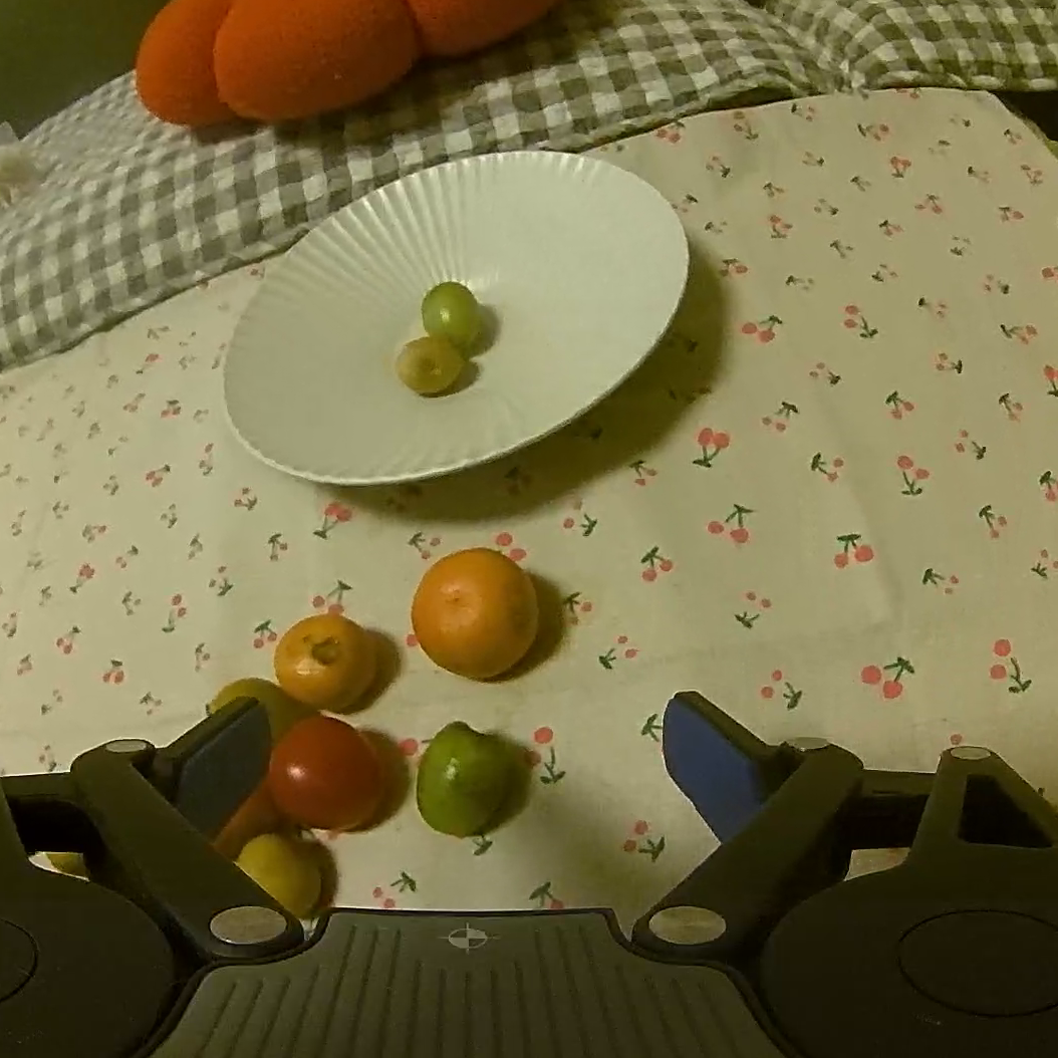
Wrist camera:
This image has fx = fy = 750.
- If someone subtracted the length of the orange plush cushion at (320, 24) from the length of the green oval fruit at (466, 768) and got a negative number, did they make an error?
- no
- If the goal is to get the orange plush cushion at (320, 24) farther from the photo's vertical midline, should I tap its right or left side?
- right
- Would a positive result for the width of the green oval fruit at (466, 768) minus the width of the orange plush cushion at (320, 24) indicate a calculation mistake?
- yes
